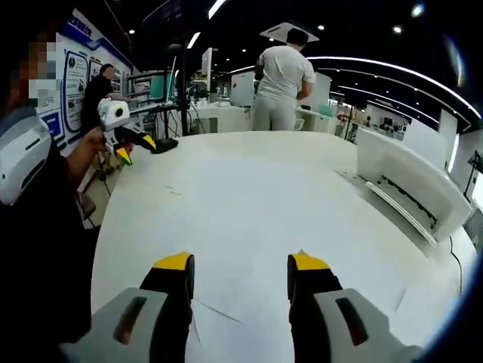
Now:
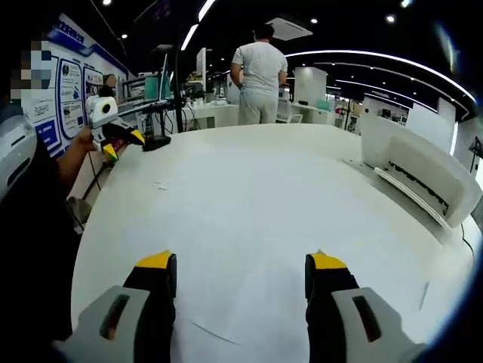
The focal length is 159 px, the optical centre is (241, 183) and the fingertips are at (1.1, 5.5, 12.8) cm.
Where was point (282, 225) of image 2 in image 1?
[278, 231]
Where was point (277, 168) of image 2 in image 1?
[277, 178]
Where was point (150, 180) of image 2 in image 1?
[162, 184]
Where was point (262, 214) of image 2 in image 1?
[262, 220]
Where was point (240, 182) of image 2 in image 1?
[245, 190]
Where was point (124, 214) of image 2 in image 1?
[139, 216]
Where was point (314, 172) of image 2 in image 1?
[310, 183]
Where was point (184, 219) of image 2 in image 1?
[195, 222]
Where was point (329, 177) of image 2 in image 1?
[323, 189]
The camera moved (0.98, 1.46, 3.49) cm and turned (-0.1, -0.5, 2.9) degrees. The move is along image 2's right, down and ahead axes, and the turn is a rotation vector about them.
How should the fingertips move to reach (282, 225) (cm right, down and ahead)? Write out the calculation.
Same point in image 1: (278, 231)
Lens distortion: small
Corrected for the turn = (278, 231) rotated by (0.1, 0.5, -2.9) degrees = (282, 229)
Parallax in y = 229 - 225 = 4 px, too small to triangulate
Depth ~ 17.7 cm
Right of the camera ~ 4.9 cm
Down from the camera ~ 4.9 cm
From the fingertips = (right, down, depth) - fingertips = (4.9, 4.9, 17.7) - (1.1, 5.5, 12.8) = (3.8, -0.6, 4.9) cm
Would closing now pinch that exact spot? no
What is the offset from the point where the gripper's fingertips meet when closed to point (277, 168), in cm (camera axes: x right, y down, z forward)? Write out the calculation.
Same point in image 1: (277, 178)
Lens distortion: small
Corrected for the turn = (277, 178) rotated by (0.1, 0.5, -2.9) degrees = (278, 176)
Parallax in y = 176 - 168 = 8 px, too small to triangulate
Depth ~ 30.8 cm
Right of the camera ~ 7.2 cm
Down from the camera ~ -3.0 cm
From the fingertips = (right, down, depth) - fingertips = (7.2, -3.0, 30.8) - (1.1, 5.5, 12.8) = (6.1, -8.5, 18.0) cm
Would closing now pinch that exact spot? no
